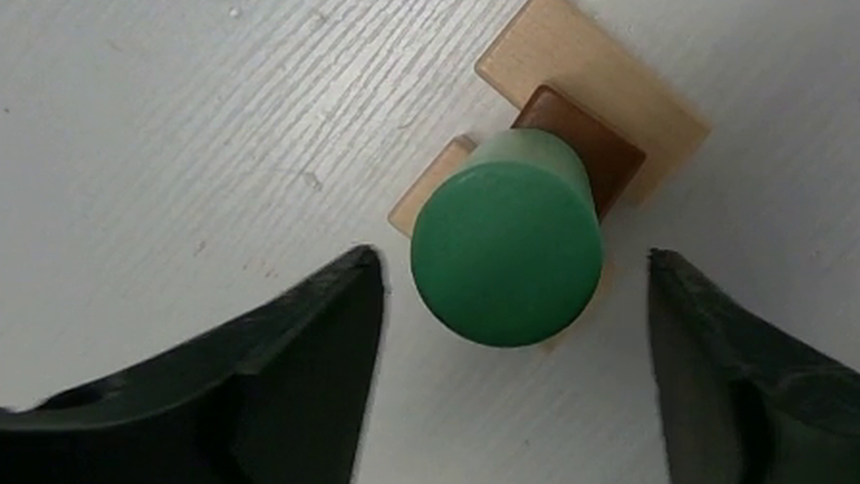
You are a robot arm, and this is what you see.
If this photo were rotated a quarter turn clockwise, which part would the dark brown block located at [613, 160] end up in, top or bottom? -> bottom
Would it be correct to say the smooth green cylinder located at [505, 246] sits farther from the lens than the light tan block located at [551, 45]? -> no
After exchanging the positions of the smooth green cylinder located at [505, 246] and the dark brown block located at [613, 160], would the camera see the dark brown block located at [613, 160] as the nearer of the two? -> yes
